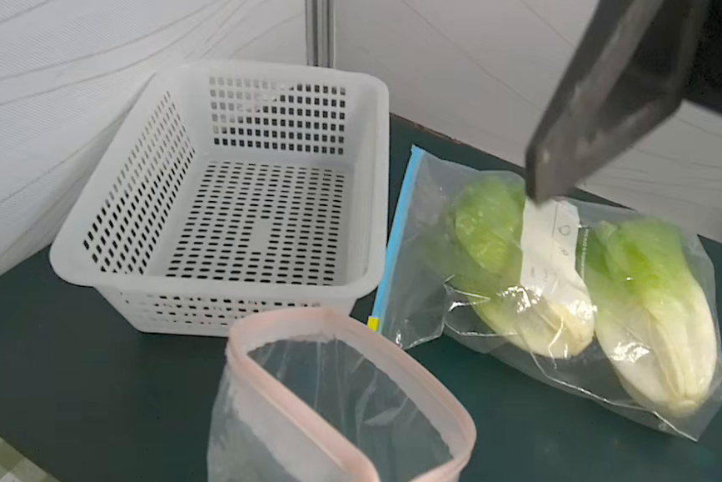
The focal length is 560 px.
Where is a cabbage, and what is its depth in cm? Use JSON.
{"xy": [654, 315], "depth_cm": 47.3}
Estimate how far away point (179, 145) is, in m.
0.656
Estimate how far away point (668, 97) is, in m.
0.167
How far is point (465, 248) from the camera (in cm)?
50.7
